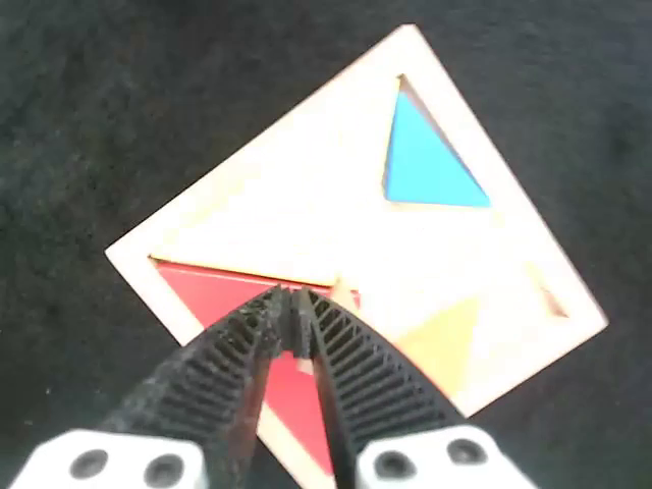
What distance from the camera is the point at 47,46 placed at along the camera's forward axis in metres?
0.154

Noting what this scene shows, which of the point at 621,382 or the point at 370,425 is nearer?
the point at 370,425

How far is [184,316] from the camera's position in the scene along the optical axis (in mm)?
160

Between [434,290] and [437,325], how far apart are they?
13mm

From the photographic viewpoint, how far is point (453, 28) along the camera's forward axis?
15.8 centimetres

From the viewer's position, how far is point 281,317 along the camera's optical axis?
12.1cm

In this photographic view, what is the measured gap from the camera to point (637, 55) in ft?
0.522

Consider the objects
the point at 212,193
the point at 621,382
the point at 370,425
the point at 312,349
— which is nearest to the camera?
the point at 370,425

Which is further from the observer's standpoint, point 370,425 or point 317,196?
point 317,196

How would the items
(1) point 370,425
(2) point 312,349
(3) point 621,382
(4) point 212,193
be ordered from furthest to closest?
1. (3) point 621,382
2. (4) point 212,193
3. (2) point 312,349
4. (1) point 370,425

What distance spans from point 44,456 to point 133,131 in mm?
114

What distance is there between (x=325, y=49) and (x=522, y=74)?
68mm

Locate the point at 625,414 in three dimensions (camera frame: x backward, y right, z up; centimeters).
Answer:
(-18.0, 11.8, -6.9)

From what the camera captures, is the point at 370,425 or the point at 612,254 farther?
the point at 612,254

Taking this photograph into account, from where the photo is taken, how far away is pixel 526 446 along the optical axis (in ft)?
0.590

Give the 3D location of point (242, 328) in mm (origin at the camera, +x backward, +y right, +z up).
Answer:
(-110, -18, -22)

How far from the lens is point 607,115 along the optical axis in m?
0.162

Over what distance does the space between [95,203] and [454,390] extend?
0.146 m

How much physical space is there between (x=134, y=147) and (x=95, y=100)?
20mm

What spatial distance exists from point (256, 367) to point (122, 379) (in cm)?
9.3

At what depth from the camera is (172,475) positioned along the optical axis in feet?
0.240

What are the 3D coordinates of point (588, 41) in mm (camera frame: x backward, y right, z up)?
(-158, 91, 67)

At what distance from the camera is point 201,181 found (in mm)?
155
